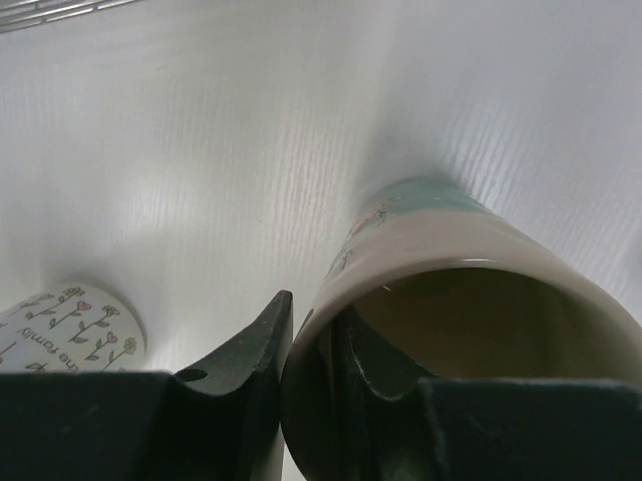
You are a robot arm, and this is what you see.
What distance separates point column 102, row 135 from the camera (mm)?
About 231 mm from the camera.
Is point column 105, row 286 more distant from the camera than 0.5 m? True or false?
false
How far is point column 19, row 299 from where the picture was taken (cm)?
28.4 cm, roughly.
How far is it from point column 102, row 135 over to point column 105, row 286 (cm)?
Close to 10.2 cm.
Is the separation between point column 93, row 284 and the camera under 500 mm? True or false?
true
